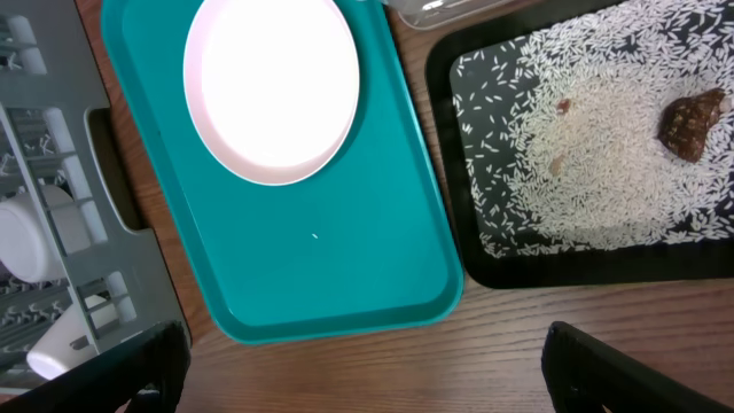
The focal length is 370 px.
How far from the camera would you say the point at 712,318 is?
0.860 ft

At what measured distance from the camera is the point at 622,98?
25.1 centimetres

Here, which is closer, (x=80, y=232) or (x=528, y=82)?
(x=528, y=82)

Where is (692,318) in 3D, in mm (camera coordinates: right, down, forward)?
(238, 82, 267)

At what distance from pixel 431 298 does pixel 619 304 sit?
5.78 inches

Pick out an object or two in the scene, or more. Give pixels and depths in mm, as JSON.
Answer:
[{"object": "black tray", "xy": [461, 207], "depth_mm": 306}]

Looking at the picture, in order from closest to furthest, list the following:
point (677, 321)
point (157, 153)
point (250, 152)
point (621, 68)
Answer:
point (621, 68) < point (677, 321) < point (250, 152) < point (157, 153)

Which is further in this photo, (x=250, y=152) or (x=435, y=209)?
(x=250, y=152)

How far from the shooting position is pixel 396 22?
0.295 m

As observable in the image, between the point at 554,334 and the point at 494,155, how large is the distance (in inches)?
8.68

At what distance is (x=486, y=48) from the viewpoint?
275 millimetres

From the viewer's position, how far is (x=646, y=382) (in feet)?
0.206

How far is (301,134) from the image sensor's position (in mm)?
349

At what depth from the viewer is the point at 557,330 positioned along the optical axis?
0.089 meters

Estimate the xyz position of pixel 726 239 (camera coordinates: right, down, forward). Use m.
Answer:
(0.243, 0.023, 0.248)

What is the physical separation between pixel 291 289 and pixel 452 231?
0.189 metres

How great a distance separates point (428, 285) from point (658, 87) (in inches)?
8.84

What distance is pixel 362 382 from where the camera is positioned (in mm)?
396
